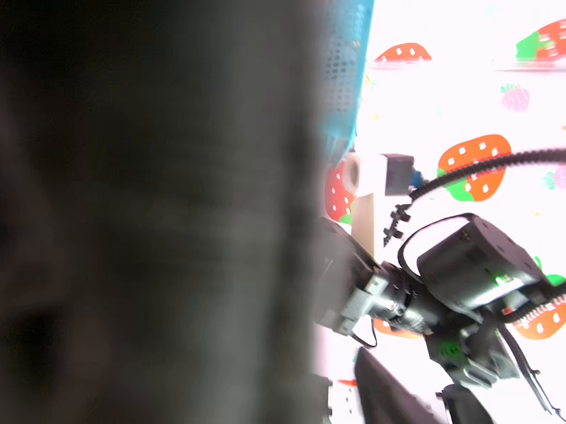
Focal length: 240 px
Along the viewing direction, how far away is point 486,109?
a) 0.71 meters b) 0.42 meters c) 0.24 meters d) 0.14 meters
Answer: a)
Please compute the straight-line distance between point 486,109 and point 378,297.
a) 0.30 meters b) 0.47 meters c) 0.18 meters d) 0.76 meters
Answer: d)
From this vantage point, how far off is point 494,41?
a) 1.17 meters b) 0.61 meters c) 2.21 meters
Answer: b)
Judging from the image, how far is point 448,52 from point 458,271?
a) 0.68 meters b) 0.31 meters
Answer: a)
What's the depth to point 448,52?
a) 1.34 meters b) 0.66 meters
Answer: b)
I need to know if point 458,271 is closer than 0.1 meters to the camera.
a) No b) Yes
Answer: a)
